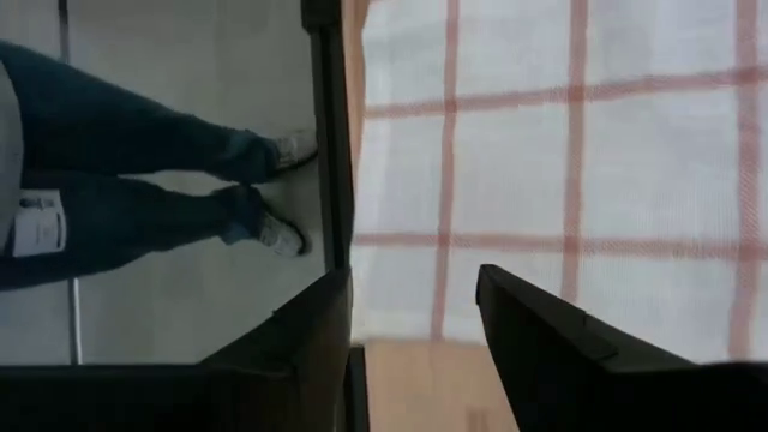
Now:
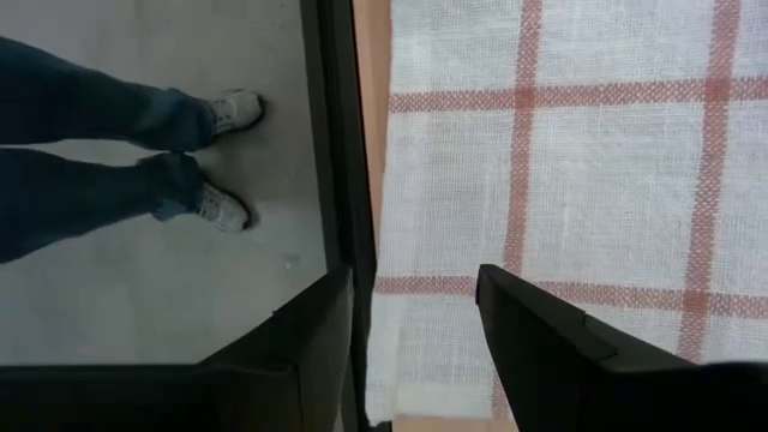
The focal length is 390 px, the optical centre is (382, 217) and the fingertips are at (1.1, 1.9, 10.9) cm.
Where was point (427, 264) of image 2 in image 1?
[388, 223]
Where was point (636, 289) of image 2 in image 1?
[530, 237]
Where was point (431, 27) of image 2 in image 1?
[388, 57]
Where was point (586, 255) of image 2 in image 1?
[494, 213]
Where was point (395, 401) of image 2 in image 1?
[367, 324]
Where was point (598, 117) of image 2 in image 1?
[498, 117]
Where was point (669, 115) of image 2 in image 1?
[544, 113]
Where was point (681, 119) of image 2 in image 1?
[553, 116]
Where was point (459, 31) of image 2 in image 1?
[406, 60]
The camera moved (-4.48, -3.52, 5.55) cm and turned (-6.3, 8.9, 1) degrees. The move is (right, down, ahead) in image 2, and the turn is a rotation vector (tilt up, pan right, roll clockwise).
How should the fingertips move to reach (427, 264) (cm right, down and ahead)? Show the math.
Same point in image 1: (388, 223)
Lens distortion: small
Without the rotation = (388, 223) rotated by (6.3, -8.9, -1) degrees = (327, 180)
Shift in x = 327 - 427 = -100 px
Pixels from centre = 327 - 382 = -55 px
Depth = (focal length × move right - pixels from centre × move ahead) / shift = (390 × (-4.48) - (-55) × 5.55) / (-100) = (-1747.2 - (-305.25)) / (-100) = -1441.95 / (-100) = 14.4 cm
Right of the camera = (x - centre x) × depth / focal length = (427 - 382) × 14.4 / 390 = 1.7 cm
Down from the camera = (y - centre y) × depth / focal length = (264 - 217) × 14.4 / 390 = 1.7 cm
Offset = (right, down, depth) - fingertips = (1.7, 1.7, 14.4) - (1.1, 1.9, 10.9) = (0.6, -0.2, 3.5) cm
Is that point where the fingertips would close? no
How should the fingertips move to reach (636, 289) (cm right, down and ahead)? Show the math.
Same point in image 1: (530, 237)
Lens distortion: small
Without the rotation = (530, 237) rotated by (6.3, -8.9, -1) degrees = (464, 192)
Shift in x = 464 - 636 = -172 px
Pixels from centre = 464 - 382 = 82 px
Depth = (focal length × move right - pixels from centre × move ahead) / shift = (390 × (-4.48) - 82 × 5.55) / (-172) = (-1747.2 - 455.1) / (-172) = -2202.3 / (-172) = 12.8 cm
Right of the camera = (x - centre x) × depth / focal length = (636 - 382) × 12.8 / 390 = 8.3 cm
Down from the camera = (y - centre y) × depth / focal length = (289 - 217) × 12.8 / 390 = 2.4 cm
Offset = (right, down, depth) - fingertips = (8.3, 2.4, 12.8) - (1.1, 1.9, 10.9) = (7.2, 0.5, 1.9) cm
Is that point where the fingertips would close? no
